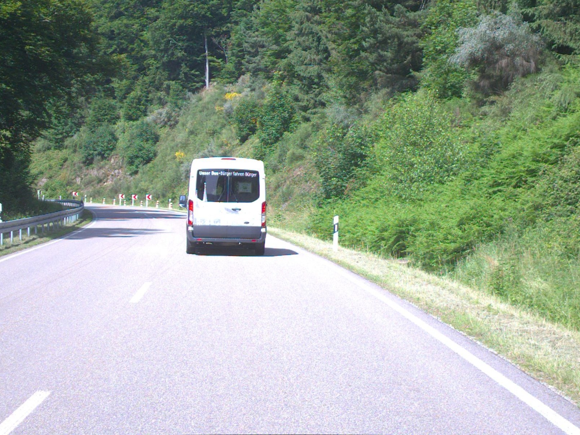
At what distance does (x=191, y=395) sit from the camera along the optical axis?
962 cm

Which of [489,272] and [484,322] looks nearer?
[484,322]

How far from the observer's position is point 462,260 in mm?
27093

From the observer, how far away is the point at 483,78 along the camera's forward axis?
5809 centimetres

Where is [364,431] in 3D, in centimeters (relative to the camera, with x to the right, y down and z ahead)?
(49, 140, 815)

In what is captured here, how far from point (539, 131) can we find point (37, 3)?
138 ft

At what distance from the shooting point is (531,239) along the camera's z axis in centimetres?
2452

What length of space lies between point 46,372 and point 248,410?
2.64 metres

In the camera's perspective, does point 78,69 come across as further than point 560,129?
Yes

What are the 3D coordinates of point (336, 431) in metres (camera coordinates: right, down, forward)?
(0.31, 1.41, 8.24)

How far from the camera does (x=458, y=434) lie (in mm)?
8101

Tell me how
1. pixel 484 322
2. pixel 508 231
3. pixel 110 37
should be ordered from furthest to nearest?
pixel 110 37 → pixel 508 231 → pixel 484 322

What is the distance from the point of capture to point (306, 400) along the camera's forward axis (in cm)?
942

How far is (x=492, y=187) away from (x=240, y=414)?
2393 centimetres

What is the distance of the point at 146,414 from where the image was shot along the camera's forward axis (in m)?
8.68

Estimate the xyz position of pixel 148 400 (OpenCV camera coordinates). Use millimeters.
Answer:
(-1064, 1368, 9366)

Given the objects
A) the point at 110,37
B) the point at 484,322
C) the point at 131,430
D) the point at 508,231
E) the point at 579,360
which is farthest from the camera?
the point at 110,37

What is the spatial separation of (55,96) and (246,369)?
215ft

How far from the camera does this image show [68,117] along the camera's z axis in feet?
254

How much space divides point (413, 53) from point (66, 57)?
20.5 m

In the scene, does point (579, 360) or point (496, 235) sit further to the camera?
point (496, 235)

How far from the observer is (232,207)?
99.1 ft

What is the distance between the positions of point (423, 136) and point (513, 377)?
30289 mm
